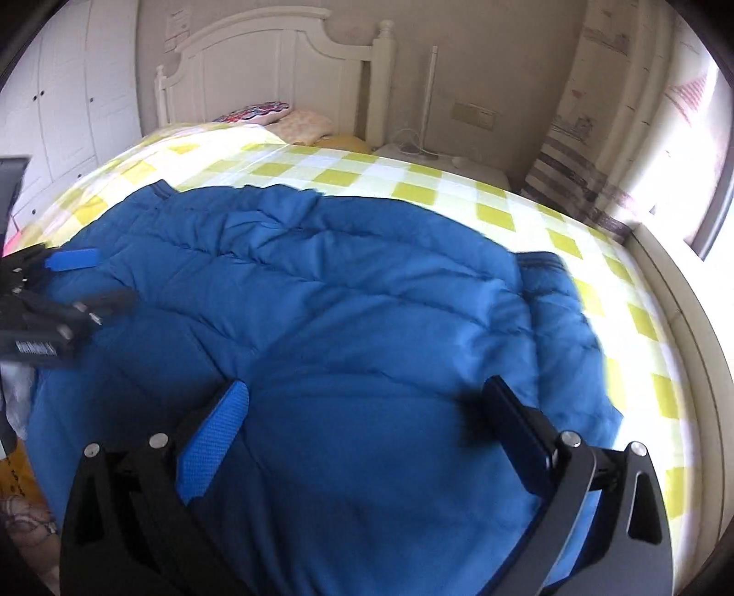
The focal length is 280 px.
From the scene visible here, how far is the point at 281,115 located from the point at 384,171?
851 millimetres

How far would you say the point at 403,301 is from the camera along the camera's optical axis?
0.527 feet

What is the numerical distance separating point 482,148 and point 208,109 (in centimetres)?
148.8

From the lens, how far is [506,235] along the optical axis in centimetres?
31.3

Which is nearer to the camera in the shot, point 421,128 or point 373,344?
point 373,344

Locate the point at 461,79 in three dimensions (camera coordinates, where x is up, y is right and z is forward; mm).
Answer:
(869, 368, 802)

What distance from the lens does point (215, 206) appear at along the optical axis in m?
0.234

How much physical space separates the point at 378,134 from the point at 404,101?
0.189 m

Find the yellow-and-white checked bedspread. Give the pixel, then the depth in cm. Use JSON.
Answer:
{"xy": [459, 193], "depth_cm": 37.4}

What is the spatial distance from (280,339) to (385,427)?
6.9 cm

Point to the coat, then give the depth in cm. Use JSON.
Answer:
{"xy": [551, 294], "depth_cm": 17.6}

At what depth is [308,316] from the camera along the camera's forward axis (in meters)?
0.150

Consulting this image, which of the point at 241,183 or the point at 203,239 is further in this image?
the point at 241,183

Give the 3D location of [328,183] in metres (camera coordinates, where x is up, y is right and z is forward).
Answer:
(0.158, -0.050, 0.351)

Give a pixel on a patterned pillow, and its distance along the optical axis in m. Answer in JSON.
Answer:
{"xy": [253, 113], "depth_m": 0.841}

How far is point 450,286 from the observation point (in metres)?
0.170

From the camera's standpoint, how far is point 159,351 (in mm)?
130

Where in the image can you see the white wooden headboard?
(275,55)

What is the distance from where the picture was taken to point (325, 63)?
2.878 ft

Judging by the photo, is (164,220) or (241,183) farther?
(241,183)

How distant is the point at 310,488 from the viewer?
9.1 centimetres
